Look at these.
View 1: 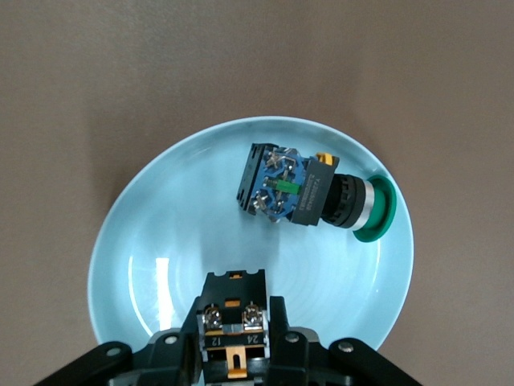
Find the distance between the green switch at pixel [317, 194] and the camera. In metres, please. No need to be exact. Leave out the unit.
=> 0.15
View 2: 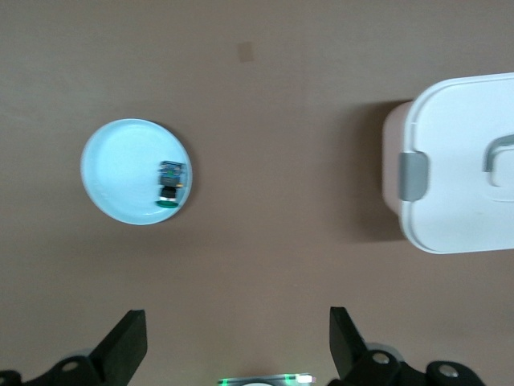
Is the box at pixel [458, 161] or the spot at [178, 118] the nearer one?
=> box at pixel [458, 161]
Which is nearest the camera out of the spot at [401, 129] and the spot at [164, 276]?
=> spot at [401, 129]
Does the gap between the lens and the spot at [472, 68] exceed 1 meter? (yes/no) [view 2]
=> no
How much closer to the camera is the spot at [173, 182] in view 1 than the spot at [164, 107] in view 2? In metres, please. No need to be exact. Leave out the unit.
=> 0.37
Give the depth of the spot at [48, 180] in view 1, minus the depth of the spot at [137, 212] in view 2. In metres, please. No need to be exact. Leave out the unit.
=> -0.42
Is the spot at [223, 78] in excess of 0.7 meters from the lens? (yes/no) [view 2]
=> no
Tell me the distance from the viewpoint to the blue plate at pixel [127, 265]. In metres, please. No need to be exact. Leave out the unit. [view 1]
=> 0.17
